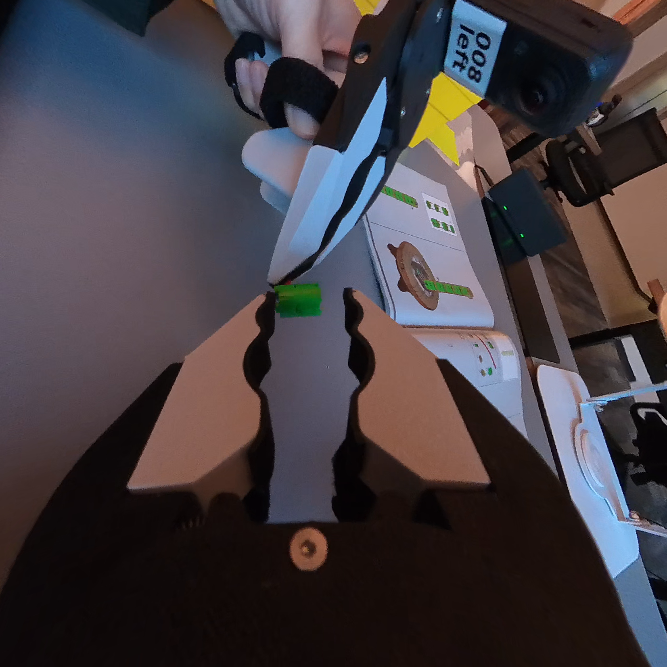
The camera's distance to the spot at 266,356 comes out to 11 centimetres.
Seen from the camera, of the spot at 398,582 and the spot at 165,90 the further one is the spot at 165,90.
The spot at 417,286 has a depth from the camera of 30 centimetres.
